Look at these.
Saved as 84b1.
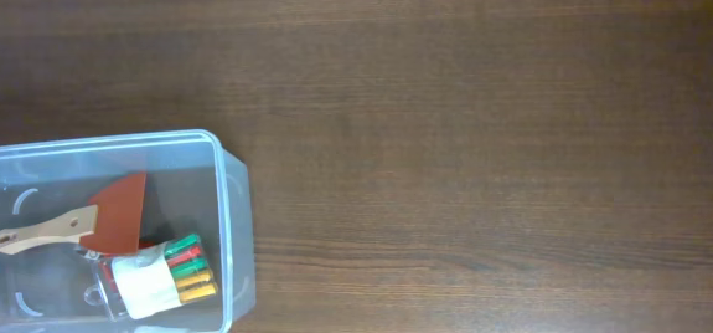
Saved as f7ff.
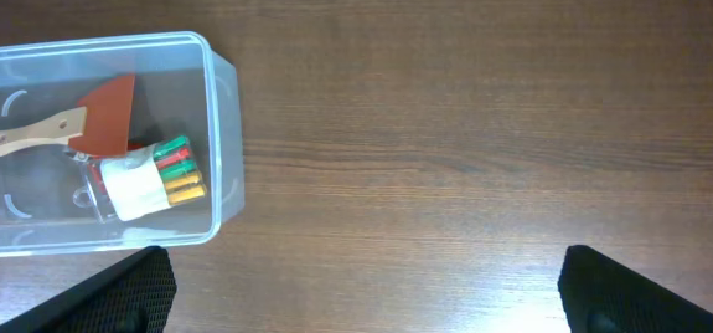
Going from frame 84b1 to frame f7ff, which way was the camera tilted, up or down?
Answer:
down
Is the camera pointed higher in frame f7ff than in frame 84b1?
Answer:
no
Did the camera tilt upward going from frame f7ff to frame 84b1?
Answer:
yes
